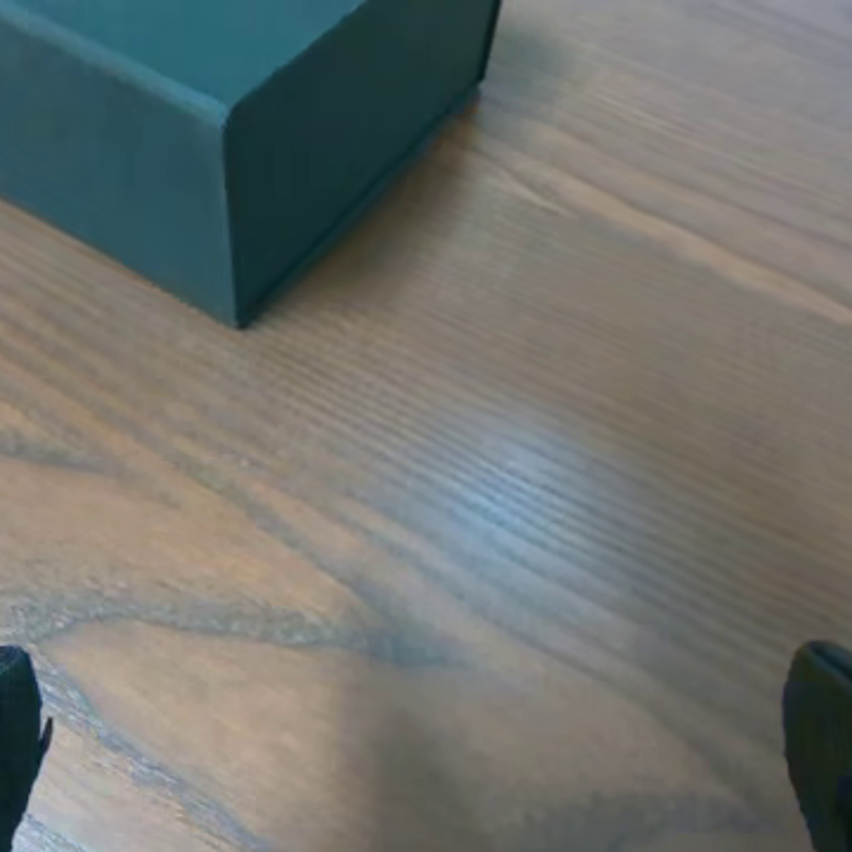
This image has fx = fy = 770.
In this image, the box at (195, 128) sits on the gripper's left.
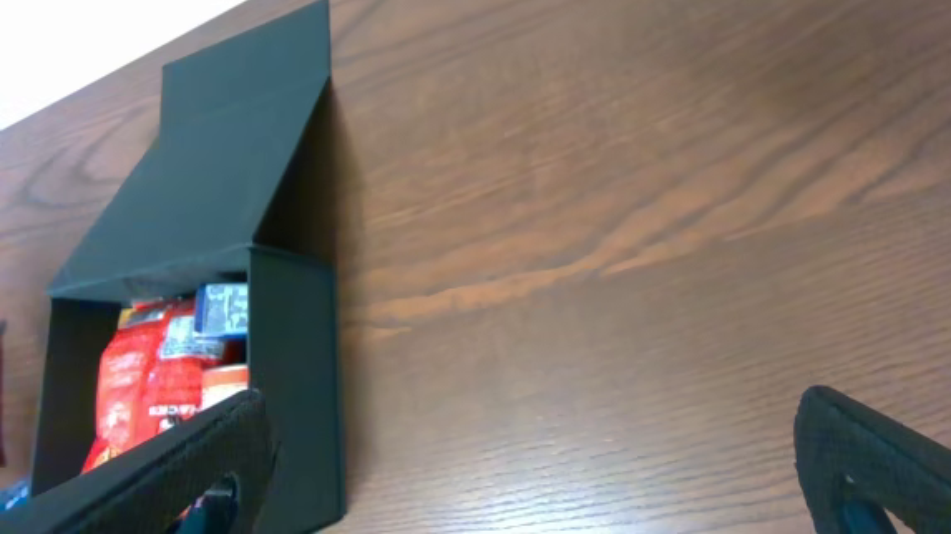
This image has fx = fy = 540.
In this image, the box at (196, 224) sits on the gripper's left.
